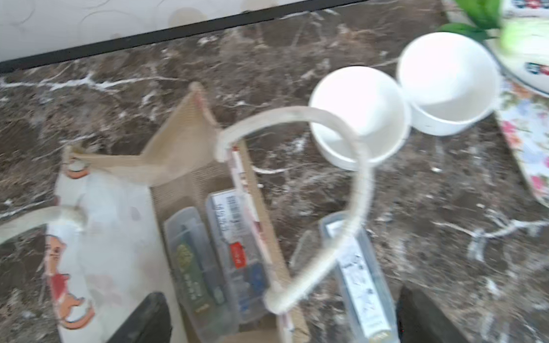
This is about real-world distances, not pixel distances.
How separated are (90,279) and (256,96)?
0.26 m

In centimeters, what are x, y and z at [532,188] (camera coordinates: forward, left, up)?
(35.1, -27.6, -1.5)

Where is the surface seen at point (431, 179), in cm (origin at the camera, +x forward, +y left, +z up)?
(37.9, -18.0, -0.6)

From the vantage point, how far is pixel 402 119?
1.153 ft

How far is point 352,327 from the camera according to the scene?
0.35 meters

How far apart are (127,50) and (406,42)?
0.39m

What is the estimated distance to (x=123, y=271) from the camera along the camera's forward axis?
0.32 m

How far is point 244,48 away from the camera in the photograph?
444 millimetres

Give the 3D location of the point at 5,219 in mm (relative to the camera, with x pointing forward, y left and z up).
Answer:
(422, 325, -51)

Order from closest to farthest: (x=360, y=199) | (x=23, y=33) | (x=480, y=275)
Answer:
(x=360, y=199) → (x=480, y=275) → (x=23, y=33)

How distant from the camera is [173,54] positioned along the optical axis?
1.488ft

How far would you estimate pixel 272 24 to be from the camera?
0.45 meters

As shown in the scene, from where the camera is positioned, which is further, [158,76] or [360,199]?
[158,76]

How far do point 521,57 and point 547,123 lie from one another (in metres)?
0.08

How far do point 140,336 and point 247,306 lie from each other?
281 mm

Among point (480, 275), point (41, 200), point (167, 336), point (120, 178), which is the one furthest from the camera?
point (41, 200)

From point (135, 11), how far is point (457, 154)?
1.513 feet

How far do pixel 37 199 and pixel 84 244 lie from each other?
0.19m

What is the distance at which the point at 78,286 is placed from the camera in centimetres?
26.9

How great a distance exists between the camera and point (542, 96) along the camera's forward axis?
0.38 meters

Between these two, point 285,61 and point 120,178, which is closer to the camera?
point 120,178

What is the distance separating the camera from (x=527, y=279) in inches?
13.72

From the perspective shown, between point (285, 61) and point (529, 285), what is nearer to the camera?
point (529, 285)
